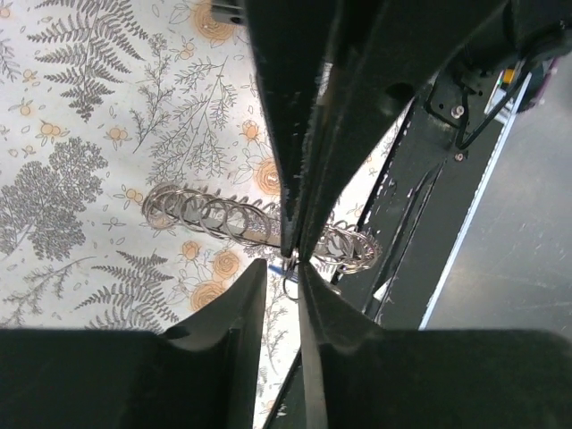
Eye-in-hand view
Question: camera to the point at column 17, row 249 distance pls
Answer: approx. 32.5 centimeters

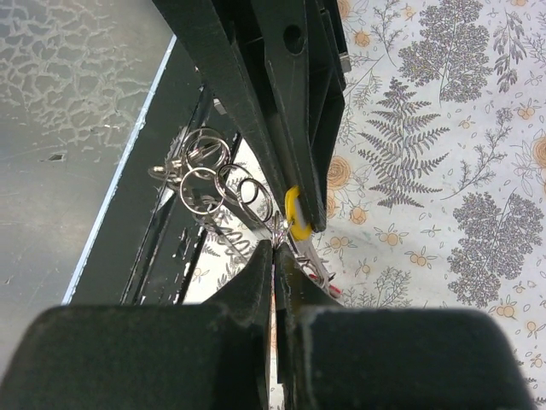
Question: camera to the point at column 182, row 120 distance pls
Answer: approx. 40.7 centimeters

